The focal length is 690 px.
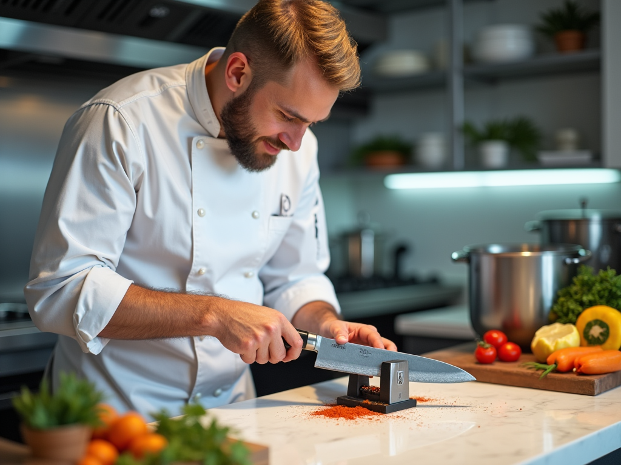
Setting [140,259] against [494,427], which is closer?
[494,427]

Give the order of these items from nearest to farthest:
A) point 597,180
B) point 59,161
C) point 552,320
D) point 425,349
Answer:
point 59,161
point 552,320
point 425,349
point 597,180

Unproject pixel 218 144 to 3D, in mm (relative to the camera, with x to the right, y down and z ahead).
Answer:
(-208, -200, 1562)

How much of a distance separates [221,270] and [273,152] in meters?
0.30

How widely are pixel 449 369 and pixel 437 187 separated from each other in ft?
7.41

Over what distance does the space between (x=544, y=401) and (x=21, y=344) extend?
1.45 m

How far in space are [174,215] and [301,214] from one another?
406mm

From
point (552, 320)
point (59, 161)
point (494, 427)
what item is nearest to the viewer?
point (494, 427)

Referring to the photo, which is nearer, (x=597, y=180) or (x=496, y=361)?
(x=496, y=361)

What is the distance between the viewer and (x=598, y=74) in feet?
10.0

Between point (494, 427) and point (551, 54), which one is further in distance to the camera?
point (551, 54)

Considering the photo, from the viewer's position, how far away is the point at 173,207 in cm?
149

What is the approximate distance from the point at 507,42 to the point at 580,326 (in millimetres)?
1764

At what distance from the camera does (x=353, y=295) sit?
2.88 m

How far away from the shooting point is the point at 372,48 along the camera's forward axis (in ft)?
12.4

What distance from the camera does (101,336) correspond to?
1352mm

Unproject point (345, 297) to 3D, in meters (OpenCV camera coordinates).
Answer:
(0.15, 0.27, 2.84)

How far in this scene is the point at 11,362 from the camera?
201 centimetres

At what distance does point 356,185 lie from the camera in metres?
3.89

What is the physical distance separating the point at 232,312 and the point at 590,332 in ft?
2.81

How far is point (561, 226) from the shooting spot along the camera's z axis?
85.5 inches

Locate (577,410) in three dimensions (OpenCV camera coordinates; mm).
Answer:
(499, 333, 1293)

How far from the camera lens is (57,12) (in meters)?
2.28
